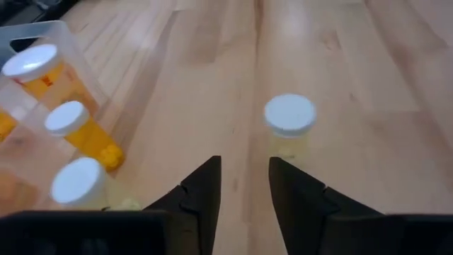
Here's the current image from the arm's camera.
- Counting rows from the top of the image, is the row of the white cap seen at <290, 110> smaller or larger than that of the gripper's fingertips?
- The row number is smaller for the white cap seen at <290, 110>.
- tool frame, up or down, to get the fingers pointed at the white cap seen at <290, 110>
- You'd move up.
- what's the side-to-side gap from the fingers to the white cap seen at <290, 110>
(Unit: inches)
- Best guess: 0.9 in right.
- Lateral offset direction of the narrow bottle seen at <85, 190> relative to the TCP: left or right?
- Left, that's it.
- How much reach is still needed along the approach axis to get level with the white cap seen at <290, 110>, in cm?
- 2.2 cm in the pointing direction.
